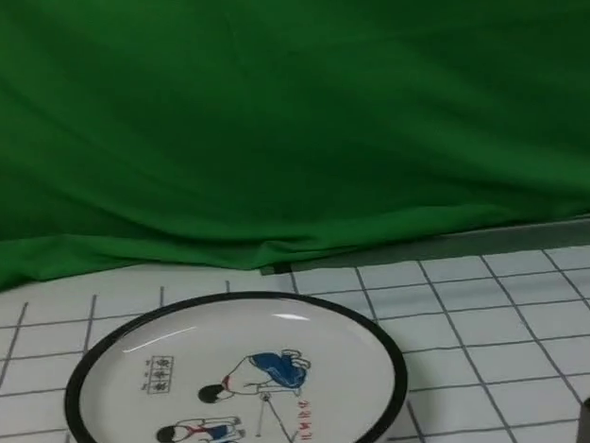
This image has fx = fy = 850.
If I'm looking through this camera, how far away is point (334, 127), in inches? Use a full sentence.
Point (334, 127) lies at roughly 25.0 inches from the camera.
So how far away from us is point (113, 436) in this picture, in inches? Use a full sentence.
The distance from the camera to point (113, 436) comes out to 17.9 inches.
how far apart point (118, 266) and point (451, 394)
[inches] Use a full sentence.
The segment joining point (118, 266) and point (451, 394) has a length of 11.1 inches.
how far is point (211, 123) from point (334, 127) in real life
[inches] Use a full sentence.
The actual distance between point (334, 127) and point (211, 123) is close to 3.6 inches.
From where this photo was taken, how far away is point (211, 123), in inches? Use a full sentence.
Seen from the camera, point (211, 123) lies at a depth of 24.6 inches.
